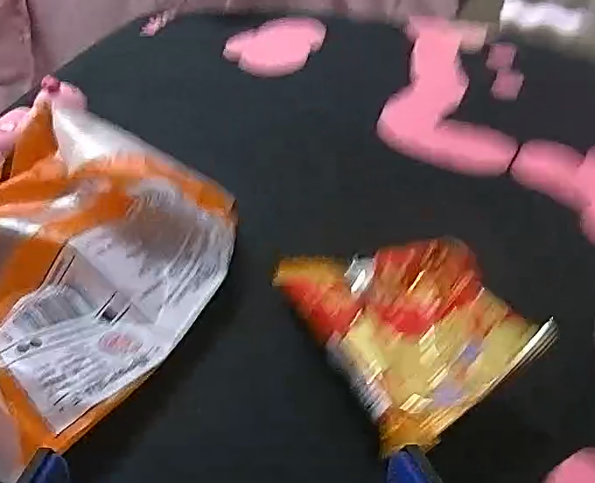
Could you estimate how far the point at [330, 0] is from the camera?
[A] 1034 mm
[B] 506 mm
[B] 506 mm
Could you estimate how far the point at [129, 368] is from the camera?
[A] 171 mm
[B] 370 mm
[A] 171 mm
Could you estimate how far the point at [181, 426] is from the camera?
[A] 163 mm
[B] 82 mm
[A] 163 mm
